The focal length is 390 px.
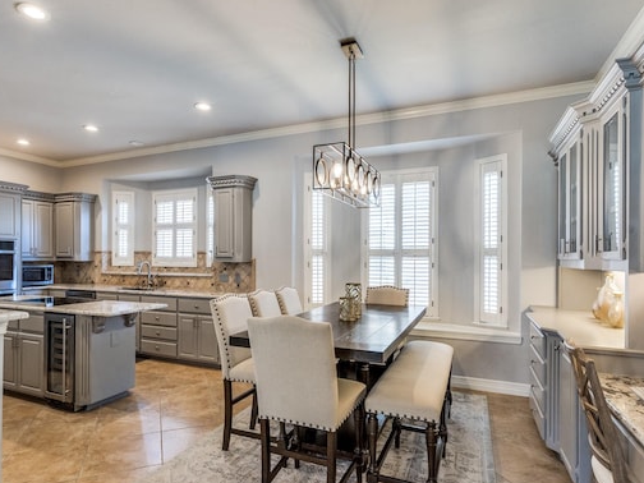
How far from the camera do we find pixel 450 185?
4487 millimetres

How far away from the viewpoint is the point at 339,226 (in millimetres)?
4952

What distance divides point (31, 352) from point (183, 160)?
10.1 feet

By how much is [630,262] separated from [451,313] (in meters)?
2.47

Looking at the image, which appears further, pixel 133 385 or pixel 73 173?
pixel 73 173

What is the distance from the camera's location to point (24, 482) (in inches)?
93.2

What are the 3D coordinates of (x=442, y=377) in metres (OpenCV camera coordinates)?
(0.77, 0.87, 2.52)

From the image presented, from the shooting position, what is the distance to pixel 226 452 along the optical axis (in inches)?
109

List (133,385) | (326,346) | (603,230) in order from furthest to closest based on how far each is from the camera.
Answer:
(133,385)
(603,230)
(326,346)

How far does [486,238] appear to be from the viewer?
425 centimetres

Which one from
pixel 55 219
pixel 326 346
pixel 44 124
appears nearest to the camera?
pixel 326 346

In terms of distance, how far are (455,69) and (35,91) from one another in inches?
155

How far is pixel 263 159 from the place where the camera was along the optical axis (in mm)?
5069

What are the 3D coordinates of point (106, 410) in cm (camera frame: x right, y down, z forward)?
(-196, 154, 348)

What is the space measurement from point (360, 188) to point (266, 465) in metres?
2.02

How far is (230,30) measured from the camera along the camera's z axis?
8.93ft

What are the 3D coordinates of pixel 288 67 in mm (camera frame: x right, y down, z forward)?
(-291, -1479, 3301)

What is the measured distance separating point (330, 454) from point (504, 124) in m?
3.45

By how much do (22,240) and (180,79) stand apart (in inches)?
161

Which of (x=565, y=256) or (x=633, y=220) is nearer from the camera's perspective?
(x=633, y=220)

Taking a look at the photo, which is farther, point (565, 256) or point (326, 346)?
point (565, 256)

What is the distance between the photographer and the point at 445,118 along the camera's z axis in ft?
13.7

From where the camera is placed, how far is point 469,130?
4.08 meters
